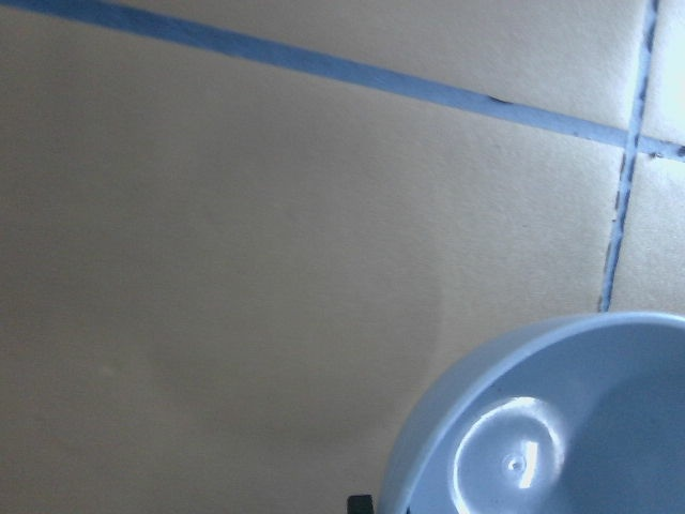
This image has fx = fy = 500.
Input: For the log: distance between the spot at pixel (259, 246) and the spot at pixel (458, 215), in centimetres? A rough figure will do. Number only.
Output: 10
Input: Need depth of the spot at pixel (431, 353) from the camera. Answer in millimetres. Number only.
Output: 256
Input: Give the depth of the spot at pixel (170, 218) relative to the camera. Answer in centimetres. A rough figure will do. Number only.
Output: 21
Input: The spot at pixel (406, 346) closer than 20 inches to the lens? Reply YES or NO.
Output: YES.
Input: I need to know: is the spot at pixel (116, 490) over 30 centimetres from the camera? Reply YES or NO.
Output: NO.
